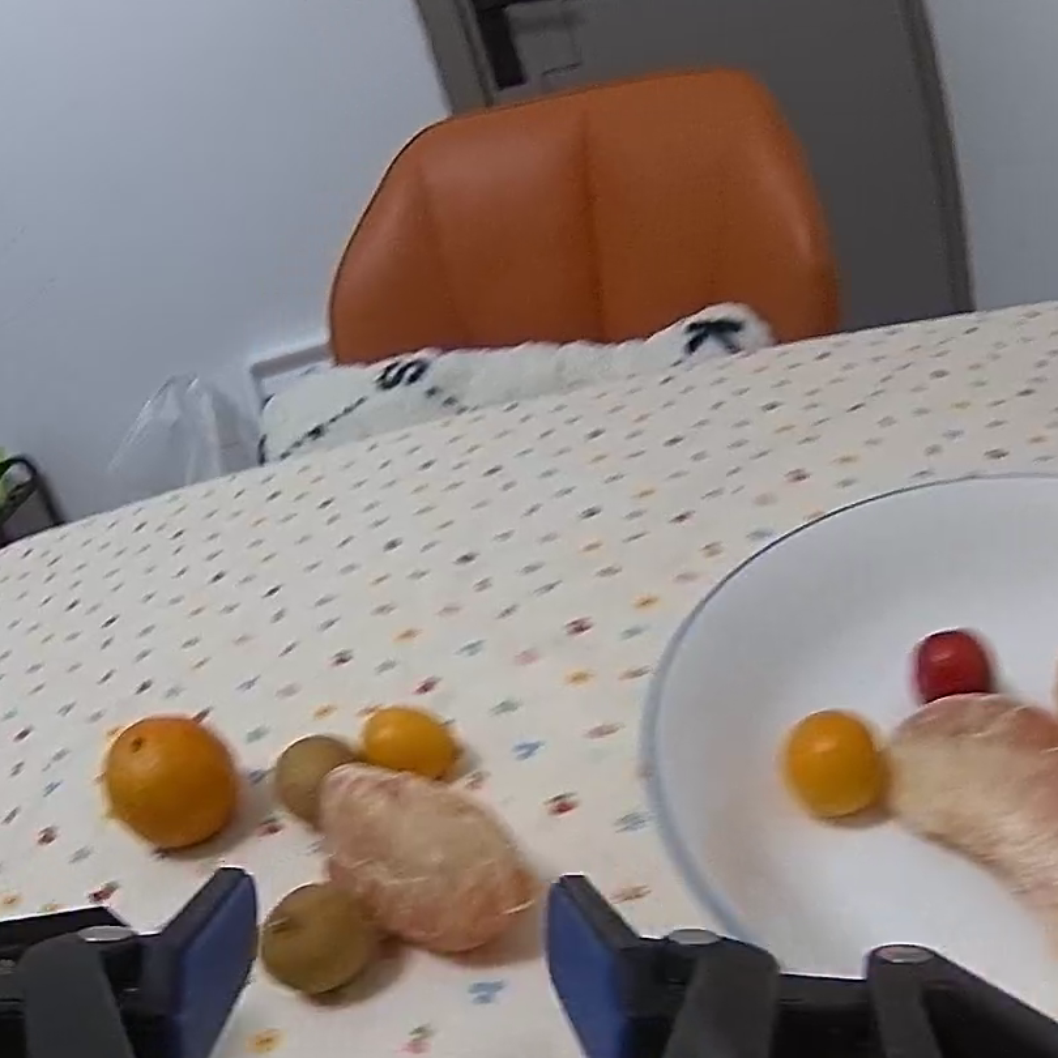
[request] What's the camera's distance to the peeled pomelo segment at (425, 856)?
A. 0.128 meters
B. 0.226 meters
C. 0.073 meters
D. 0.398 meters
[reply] B
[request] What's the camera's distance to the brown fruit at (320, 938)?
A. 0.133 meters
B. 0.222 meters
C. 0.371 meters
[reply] B
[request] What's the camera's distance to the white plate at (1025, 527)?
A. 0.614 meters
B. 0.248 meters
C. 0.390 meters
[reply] B
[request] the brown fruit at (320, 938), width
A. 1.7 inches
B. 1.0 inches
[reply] B
